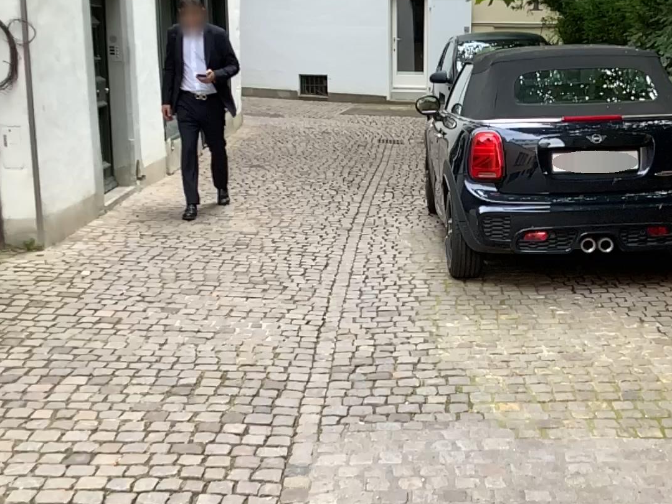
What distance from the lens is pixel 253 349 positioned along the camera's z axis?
195 inches

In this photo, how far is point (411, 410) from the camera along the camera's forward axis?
4.09 m

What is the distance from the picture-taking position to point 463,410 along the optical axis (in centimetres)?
407

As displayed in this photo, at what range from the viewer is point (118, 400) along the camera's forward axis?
424 centimetres

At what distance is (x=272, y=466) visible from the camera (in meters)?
3.59
